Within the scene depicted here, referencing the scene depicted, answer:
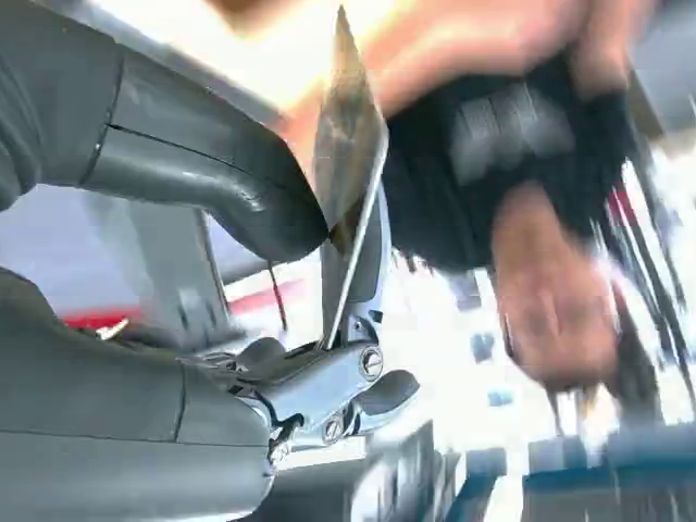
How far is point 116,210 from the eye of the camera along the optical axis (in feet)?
4.11

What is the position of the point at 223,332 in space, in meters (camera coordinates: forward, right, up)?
(1.286, -0.346, -0.198)

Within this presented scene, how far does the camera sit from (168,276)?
49.00 inches

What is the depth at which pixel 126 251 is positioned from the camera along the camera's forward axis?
1240 mm

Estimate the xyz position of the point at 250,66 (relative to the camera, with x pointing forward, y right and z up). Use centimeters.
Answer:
(52.0, -10.9, 21.7)

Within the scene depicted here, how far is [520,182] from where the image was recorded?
2.611 feet

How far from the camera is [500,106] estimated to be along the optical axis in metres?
0.79

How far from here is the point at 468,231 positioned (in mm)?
802

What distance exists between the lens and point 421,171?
78.9 centimetres

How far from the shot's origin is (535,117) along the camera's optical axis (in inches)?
31.03
